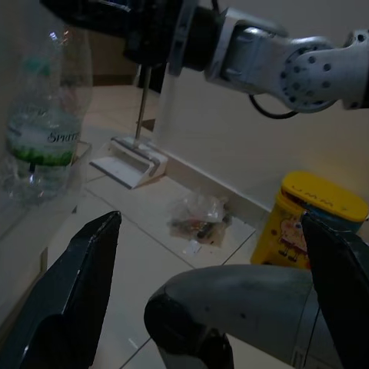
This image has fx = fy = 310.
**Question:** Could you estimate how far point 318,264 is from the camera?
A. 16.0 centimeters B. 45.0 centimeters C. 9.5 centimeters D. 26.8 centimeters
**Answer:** C

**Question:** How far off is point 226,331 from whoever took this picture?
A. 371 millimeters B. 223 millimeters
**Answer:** A

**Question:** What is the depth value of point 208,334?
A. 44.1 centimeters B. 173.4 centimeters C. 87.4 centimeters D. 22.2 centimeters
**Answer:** A

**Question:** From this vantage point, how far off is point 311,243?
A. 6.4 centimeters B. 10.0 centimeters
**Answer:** B

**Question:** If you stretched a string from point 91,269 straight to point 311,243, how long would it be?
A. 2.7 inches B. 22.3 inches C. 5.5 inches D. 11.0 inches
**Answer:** A

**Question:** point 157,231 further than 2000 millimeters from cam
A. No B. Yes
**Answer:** A

